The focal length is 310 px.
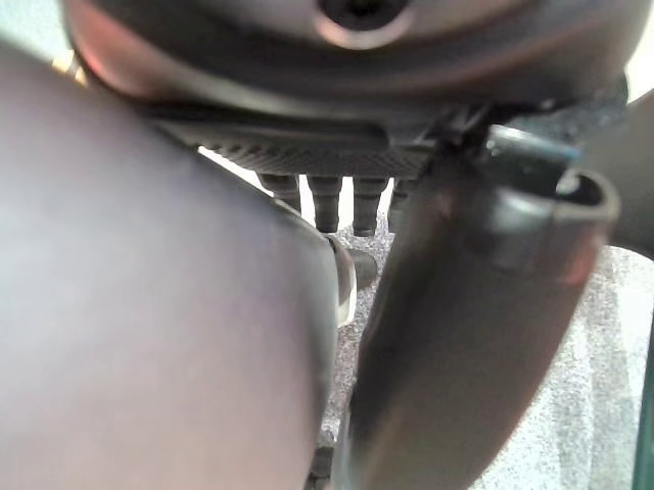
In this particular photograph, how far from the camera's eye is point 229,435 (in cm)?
6.9

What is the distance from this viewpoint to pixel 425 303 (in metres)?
0.065

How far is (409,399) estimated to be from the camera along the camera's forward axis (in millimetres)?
73

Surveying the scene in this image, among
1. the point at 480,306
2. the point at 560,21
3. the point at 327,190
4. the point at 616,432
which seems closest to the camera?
the point at 560,21

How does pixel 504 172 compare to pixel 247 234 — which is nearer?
pixel 504 172

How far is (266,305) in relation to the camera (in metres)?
0.081

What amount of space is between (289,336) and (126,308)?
0.048 metres

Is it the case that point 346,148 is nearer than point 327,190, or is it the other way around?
point 346,148

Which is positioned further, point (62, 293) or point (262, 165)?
point (262, 165)

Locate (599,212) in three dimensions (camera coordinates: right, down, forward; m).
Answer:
(0.044, -0.008, 0.052)

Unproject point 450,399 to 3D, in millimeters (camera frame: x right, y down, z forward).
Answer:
(25, 32, 70)

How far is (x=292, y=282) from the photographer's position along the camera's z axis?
0.315 feet

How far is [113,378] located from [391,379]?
0.054m

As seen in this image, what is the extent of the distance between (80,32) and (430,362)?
8.4cm

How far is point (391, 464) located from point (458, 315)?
4.6 centimetres

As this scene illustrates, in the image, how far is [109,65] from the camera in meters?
0.050

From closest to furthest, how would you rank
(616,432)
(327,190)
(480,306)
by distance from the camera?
(480,306)
(327,190)
(616,432)

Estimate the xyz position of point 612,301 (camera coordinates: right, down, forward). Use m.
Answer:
(0.483, 0.077, 0.550)

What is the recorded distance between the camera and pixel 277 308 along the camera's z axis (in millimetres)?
86

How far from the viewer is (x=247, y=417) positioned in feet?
0.243

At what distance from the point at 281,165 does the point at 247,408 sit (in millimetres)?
59

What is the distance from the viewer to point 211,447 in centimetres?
6.4

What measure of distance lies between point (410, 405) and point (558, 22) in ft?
0.243
